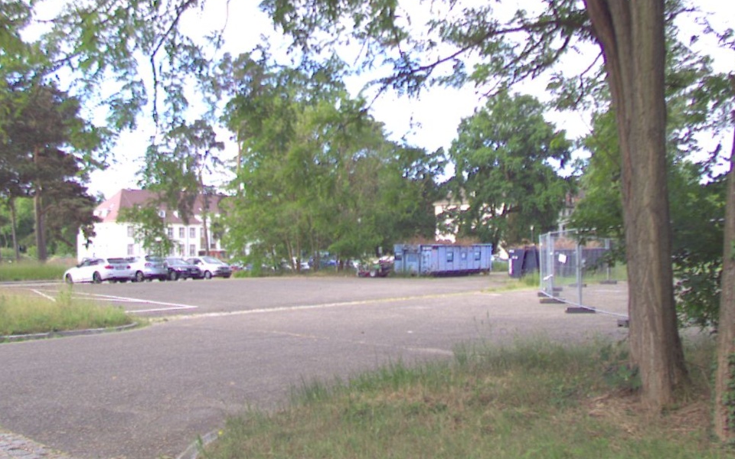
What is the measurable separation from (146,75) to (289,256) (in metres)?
40.7

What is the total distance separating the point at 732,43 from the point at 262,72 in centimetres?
497

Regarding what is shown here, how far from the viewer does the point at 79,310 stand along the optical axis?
16416 millimetres

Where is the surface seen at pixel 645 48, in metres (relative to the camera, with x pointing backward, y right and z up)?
(-5.81, 2.06, 1.31)

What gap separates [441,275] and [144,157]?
36.1 metres

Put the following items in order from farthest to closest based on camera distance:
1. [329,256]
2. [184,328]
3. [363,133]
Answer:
[329,256]
[184,328]
[363,133]

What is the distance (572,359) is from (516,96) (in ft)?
11.2

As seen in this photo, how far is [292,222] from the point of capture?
41856 mm

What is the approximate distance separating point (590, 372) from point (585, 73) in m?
3.36

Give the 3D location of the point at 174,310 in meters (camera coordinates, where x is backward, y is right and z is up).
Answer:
(-21.24, -5.46, -2.23)

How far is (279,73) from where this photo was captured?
4857mm

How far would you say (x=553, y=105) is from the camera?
10.1 metres

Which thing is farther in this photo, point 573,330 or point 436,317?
point 436,317

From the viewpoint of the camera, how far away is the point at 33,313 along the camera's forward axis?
50.7 feet

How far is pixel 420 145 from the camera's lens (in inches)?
279

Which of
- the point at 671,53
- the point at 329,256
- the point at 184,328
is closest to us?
the point at 671,53

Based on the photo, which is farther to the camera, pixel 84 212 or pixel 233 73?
pixel 84 212

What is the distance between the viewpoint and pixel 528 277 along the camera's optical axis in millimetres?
33803

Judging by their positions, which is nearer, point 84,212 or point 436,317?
point 436,317

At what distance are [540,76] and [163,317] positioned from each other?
520 inches

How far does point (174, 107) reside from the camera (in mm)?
6796

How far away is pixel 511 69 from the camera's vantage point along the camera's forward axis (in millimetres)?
9406

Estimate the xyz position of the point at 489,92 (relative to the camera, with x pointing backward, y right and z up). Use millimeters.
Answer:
(-9690, 1524, 1677)
